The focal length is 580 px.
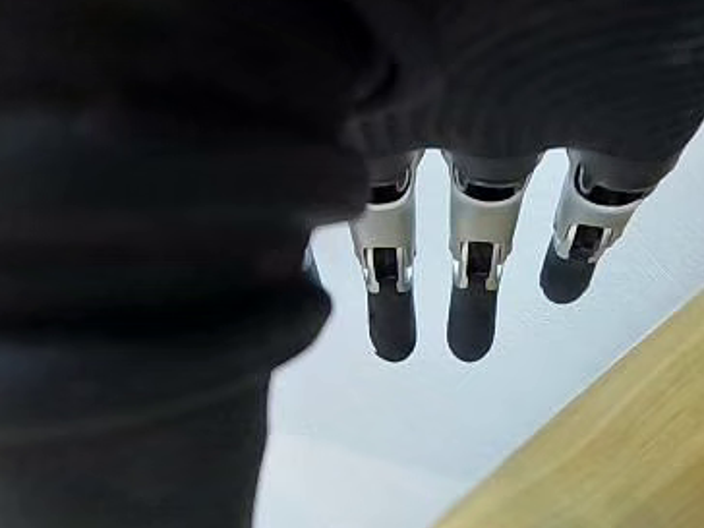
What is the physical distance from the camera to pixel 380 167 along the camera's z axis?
10.5 cm

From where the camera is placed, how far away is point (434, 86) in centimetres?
6.7

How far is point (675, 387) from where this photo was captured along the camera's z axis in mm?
162

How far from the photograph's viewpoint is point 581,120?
76 mm

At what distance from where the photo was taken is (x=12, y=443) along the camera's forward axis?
4.7 cm

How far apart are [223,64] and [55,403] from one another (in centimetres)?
2.8

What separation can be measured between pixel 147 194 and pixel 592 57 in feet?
0.158

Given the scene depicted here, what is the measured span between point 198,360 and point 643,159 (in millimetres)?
75

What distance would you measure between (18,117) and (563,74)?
5.2 centimetres

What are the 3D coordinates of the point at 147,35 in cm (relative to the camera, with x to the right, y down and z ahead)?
(-1.3, -1.4, 4.3)

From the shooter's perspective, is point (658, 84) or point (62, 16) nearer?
point (62, 16)

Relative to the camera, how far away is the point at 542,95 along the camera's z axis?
0.071 meters

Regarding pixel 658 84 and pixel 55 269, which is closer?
pixel 55 269

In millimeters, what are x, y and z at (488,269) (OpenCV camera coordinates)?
(33, 1, 140)

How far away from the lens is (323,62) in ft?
0.172

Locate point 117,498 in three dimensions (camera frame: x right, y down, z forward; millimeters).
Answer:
(-20, 20, 50)

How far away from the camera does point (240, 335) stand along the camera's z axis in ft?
0.173

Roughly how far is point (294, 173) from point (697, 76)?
5.1 centimetres

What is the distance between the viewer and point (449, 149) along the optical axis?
0.271ft

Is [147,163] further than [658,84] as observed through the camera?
No

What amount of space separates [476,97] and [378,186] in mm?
46
